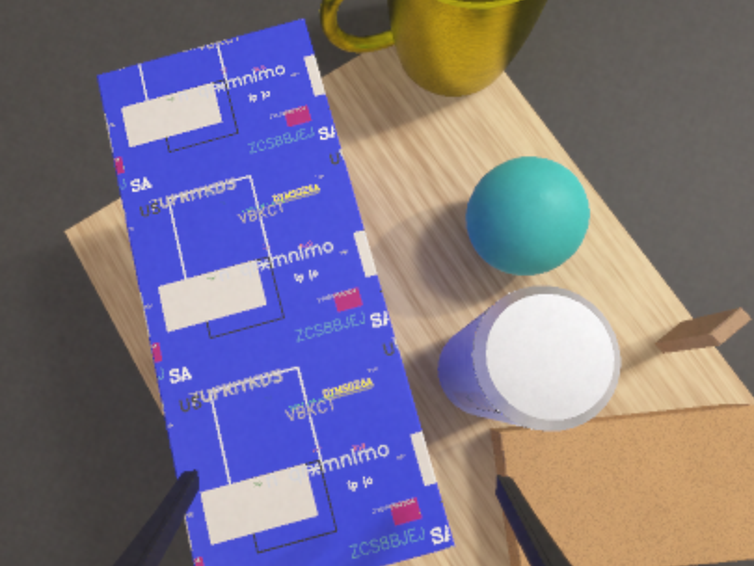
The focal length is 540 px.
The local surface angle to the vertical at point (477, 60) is 5°.
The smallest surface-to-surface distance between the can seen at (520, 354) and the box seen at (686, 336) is 7.7 cm.
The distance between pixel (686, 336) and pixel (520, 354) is 15.4 cm.
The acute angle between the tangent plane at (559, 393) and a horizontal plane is 0°.
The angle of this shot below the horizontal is 79°.
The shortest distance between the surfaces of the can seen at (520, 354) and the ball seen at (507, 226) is 2.8 cm.
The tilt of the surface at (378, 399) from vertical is 90°.
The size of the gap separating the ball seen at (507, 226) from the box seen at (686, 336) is 7.3 cm.
